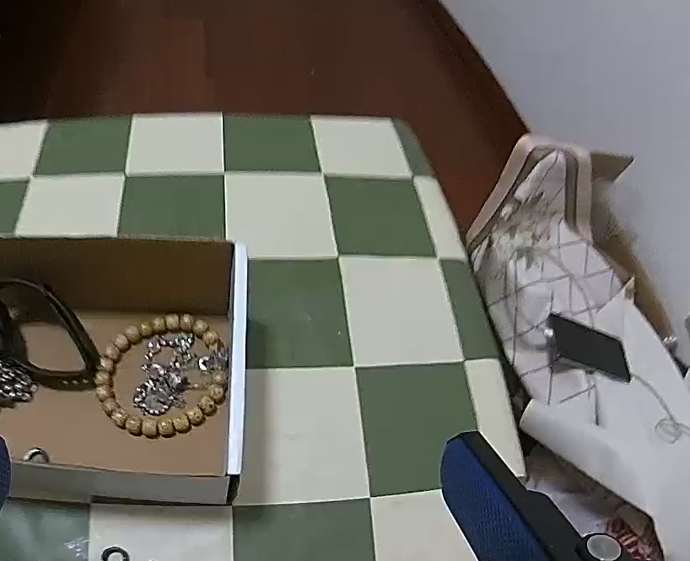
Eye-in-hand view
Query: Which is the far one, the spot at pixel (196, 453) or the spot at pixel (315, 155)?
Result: The spot at pixel (315, 155)
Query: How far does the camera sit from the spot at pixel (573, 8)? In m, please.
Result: 0.909 m
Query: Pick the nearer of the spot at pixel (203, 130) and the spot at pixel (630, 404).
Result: The spot at pixel (203, 130)
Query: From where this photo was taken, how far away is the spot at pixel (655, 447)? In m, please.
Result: 0.553 m
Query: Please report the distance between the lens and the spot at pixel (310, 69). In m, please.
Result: 1.243 m
